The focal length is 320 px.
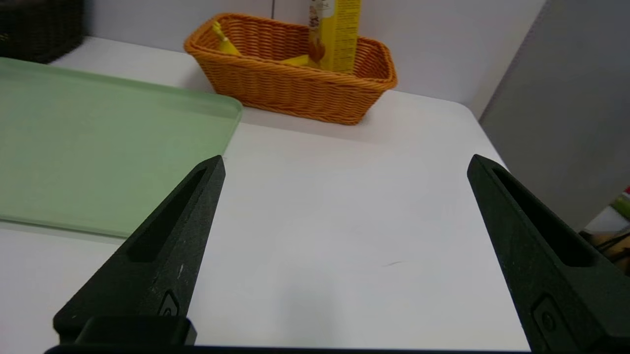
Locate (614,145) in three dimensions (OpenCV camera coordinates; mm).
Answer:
(614, -70, 655)

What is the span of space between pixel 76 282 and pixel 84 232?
5.0cm

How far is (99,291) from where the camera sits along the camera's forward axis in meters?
0.064

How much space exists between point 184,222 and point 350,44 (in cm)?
42.3

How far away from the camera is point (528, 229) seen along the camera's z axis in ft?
0.269

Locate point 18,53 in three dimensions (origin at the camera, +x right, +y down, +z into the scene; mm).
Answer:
(-428, -180, 454)

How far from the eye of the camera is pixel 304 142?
438 mm

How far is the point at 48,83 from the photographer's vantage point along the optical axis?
17.35 inches

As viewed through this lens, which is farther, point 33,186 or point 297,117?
point 297,117

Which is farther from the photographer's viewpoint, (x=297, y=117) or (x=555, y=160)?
(x=555, y=160)

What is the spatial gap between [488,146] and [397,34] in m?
0.247

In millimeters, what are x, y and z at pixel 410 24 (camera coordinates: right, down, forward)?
(160, -265, 545)

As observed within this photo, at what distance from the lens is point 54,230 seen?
27.7cm

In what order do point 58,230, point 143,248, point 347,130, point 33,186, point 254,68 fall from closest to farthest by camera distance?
1. point 143,248
2. point 58,230
3. point 33,186
4. point 254,68
5. point 347,130

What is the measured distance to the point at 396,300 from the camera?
0.920 ft

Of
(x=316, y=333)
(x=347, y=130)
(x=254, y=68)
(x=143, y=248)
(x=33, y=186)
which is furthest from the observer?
(x=347, y=130)

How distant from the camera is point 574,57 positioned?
63.9 centimetres

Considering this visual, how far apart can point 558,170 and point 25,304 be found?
0.945 m

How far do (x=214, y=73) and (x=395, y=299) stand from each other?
0.362 m

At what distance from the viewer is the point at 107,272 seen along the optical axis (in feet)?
0.225

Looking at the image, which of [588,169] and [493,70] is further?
[588,169]

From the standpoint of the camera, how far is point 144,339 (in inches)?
2.14

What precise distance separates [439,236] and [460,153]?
0.632 feet
